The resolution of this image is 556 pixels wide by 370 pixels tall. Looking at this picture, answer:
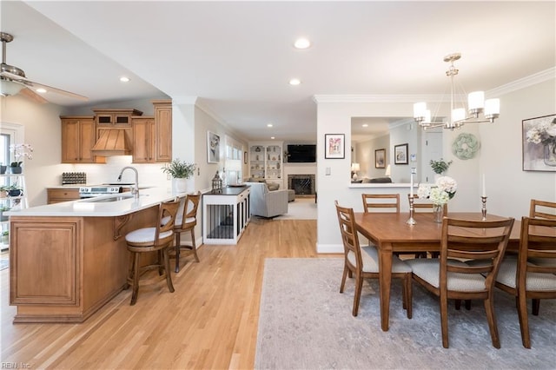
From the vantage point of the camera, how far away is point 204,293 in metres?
2.70

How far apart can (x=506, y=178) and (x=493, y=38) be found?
88.0 inches

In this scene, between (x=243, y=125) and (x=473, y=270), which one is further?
(x=243, y=125)

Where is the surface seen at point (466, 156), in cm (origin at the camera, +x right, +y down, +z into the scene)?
(282, -42, 397)

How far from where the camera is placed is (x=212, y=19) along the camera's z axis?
75.5 inches

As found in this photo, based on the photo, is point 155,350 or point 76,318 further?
point 76,318

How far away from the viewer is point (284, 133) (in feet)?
27.8

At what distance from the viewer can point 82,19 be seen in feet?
6.22

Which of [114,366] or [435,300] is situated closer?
[114,366]

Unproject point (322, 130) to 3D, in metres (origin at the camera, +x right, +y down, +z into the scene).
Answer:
(0.67, -0.81, 3.96)

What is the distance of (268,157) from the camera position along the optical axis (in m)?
11.0

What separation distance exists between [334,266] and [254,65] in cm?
259

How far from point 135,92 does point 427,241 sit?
5.00 meters

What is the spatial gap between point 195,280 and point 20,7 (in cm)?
288

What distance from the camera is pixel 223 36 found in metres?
2.15

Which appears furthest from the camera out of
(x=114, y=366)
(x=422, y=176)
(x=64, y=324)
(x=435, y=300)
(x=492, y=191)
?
(x=422, y=176)

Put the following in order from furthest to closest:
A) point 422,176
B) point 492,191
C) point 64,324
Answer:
1. point 422,176
2. point 492,191
3. point 64,324

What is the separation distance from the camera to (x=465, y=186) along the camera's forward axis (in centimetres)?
401

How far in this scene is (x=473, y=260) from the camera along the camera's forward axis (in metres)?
2.34

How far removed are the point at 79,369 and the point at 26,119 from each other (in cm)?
458

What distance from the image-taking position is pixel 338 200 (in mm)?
4004

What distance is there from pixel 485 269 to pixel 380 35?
191cm

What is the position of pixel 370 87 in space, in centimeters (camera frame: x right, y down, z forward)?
(122, -128, 348)
